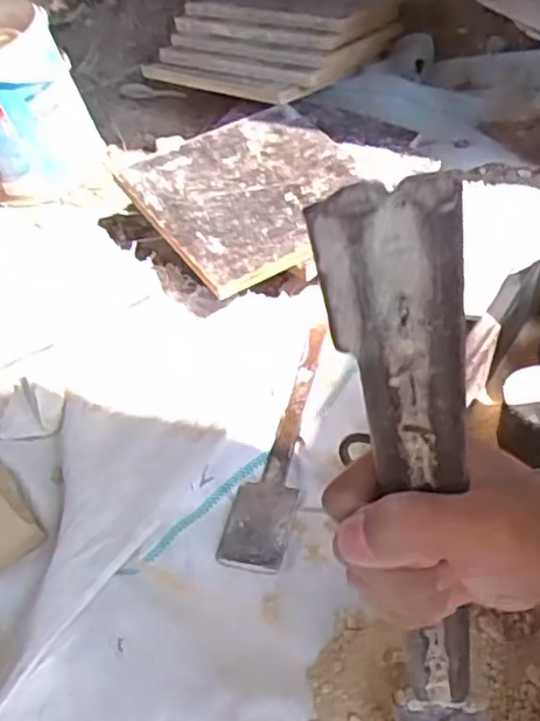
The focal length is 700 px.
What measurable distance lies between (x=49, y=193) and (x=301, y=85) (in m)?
0.346

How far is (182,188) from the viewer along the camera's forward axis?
797 mm

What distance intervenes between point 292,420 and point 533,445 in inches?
9.36

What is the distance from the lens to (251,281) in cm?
72.0

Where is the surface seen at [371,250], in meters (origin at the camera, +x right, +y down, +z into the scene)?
(0.025, -0.026, 0.169)

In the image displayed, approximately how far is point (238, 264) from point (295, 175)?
0.155 meters

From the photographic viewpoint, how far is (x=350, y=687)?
0.496 meters

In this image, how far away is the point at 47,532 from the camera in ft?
2.060

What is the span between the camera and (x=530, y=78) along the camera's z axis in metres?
0.966

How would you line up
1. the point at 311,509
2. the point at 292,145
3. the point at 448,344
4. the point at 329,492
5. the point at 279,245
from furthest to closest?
1. the point at 292,145
2. the point at 279,245
3. the point at 311,509
4. the point at 329,492
5. the point at 448,344

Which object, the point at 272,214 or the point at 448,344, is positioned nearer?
the point at 448,344

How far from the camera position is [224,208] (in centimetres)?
77.4

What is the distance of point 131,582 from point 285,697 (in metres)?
0.159

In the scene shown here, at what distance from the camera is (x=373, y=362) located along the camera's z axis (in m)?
0.193

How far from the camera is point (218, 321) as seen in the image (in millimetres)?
754

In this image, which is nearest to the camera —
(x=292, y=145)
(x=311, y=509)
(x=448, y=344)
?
(x=448, y=344)

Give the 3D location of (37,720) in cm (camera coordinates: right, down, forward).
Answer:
(-17.4, 27.2, 52.8)

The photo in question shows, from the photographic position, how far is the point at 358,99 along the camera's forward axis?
920 millimetres

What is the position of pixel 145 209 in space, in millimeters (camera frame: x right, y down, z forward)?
(-131, -160, 783)

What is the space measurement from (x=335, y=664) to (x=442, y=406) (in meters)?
0.384

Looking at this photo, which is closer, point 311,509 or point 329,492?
point 329,492

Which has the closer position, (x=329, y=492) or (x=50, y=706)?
(x=329, y=492)
